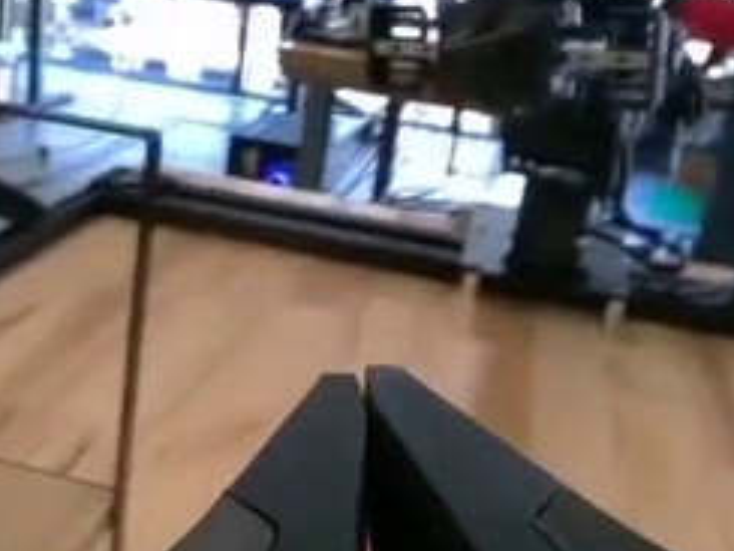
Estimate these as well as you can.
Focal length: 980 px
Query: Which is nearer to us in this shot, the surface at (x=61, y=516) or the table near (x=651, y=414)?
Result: the surface at (x=61, y=516)
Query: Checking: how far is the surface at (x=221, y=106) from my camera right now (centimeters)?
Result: 462.1 cm
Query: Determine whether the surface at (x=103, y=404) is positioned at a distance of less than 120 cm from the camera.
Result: yes
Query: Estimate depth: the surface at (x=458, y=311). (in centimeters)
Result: 71.7 cm
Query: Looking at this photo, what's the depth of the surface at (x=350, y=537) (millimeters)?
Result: 68 mm
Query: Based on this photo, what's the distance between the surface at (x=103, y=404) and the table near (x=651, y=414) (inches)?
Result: 12.6 in
